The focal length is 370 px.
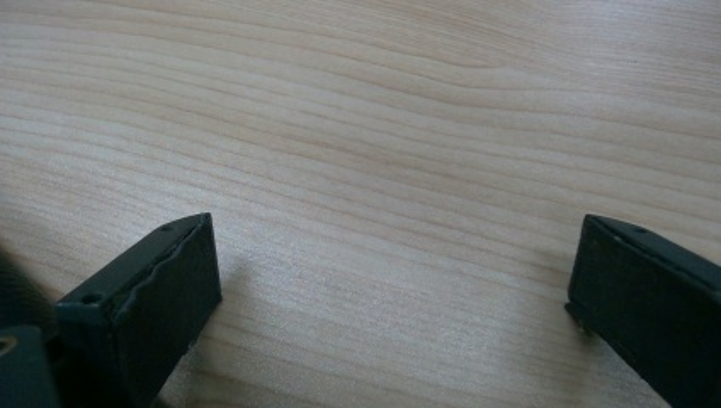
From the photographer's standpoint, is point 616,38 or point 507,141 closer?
point 507,141

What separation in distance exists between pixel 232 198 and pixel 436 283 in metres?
0.06

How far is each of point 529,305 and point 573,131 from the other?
6.0 cm

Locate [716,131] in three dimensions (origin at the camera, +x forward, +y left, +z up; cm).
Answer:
(11.7, -11.3, 2.3)

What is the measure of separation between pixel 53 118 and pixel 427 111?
12.5 centimetres

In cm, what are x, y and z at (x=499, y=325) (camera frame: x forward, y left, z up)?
(9.1, -3.4, -3.0)

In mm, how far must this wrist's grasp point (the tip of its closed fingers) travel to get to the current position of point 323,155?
29

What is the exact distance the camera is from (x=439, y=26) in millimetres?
141

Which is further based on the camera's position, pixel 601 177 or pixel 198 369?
pixel 601 177

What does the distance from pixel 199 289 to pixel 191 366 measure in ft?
0.08

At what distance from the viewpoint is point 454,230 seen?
10.3 centimetres

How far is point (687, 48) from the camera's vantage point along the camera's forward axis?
0.13 meters

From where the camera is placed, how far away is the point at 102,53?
13.7cm

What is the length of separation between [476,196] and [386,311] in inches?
1.68

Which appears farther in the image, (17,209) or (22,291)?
(17,209)

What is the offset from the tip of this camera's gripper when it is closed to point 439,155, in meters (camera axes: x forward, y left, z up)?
(0.002, -0.016, 0.021)

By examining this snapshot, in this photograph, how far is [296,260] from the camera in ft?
0.33

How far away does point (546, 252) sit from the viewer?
9.9 centimetres

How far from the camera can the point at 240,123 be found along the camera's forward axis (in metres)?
0.12

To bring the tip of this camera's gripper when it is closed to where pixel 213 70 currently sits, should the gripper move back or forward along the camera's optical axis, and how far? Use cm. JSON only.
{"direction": "forward", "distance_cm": 2.0}

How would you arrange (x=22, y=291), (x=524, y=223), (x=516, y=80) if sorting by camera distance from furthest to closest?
1. (x=516, y=80)
2. (x=524, y=223)
3. (x=22, y=291)

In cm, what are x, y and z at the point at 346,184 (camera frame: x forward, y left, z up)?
(11.0, 0.4, 0.6)

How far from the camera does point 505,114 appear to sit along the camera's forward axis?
0.12 m

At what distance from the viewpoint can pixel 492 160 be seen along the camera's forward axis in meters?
0.11

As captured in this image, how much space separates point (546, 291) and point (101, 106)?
15.0cm

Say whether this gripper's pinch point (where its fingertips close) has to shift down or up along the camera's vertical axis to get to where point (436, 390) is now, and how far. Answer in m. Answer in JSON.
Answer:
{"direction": "down", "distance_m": 0.036}

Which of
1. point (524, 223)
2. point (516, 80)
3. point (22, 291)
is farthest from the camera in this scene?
point (516, 80)
